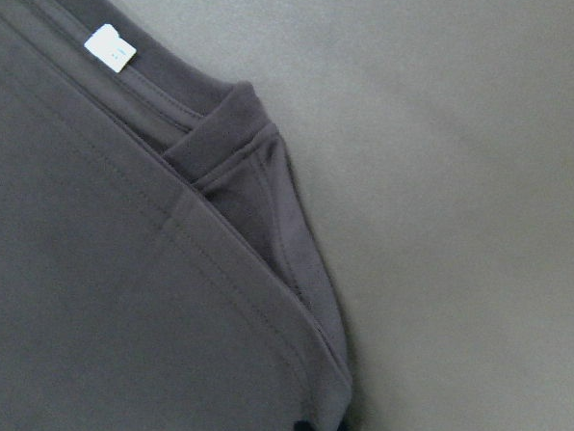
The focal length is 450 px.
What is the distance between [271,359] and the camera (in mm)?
173

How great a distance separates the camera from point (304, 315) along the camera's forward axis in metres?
0.169

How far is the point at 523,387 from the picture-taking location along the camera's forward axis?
0.163 meters

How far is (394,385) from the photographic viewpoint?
0.553 feet

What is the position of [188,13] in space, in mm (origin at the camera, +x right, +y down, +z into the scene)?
(-39, -81, 176)

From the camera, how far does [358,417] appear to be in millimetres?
171

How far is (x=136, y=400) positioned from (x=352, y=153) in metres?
0.134

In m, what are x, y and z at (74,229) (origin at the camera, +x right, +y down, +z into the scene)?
(-0.091, 0.006, 0.190)

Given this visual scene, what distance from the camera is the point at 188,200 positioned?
179 mm

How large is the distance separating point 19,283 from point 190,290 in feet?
0.264

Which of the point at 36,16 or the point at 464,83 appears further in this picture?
the point at 36,16

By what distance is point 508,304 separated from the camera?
16.3 cm

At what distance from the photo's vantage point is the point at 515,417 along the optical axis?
0.163m

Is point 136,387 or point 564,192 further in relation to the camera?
point 136,387

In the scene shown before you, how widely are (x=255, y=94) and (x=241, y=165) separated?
28 millimetres

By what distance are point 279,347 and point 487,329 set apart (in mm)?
77

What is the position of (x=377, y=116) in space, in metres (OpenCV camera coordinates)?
(0.034, -0.037, 0.168)

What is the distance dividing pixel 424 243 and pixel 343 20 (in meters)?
0.090

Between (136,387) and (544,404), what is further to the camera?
(136,387)

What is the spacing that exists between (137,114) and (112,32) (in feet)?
0.116

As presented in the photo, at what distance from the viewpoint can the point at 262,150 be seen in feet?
0.567
